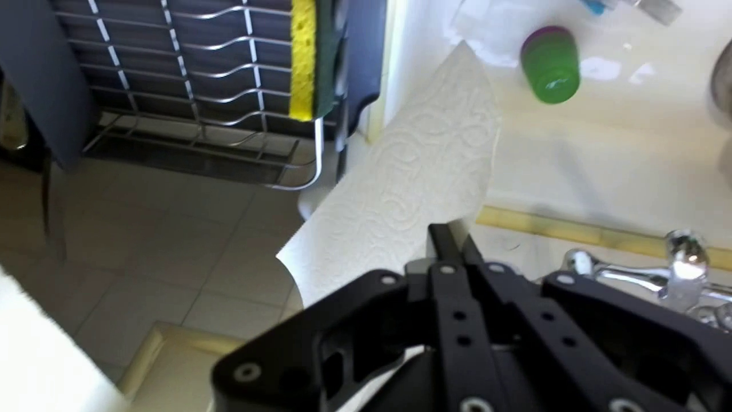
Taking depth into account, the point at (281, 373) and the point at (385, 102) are 47.8 cm apart.
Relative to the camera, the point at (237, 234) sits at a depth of 58.0 cm.
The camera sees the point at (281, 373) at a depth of 8.6 cm.
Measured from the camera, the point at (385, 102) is 53.2 cm away.
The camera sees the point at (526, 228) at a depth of 66.2 cm.
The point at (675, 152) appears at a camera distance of 67.7 cm.
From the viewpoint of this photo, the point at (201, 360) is 47.2 cm away.
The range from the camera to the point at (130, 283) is 52.4 cm.
